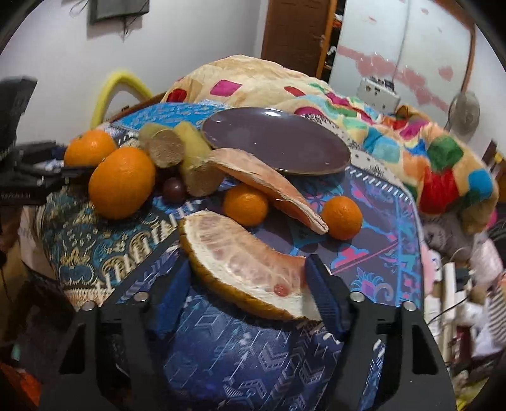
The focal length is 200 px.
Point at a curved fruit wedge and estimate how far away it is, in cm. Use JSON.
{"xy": [237, 163], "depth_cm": 13.5}
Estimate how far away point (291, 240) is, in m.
0.149
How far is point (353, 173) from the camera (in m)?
0.228
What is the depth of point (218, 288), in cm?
9.8
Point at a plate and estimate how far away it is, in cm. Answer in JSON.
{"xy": [290, 143], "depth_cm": 24.8}
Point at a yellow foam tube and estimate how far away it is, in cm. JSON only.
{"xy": [122, 76], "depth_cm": 82.4}
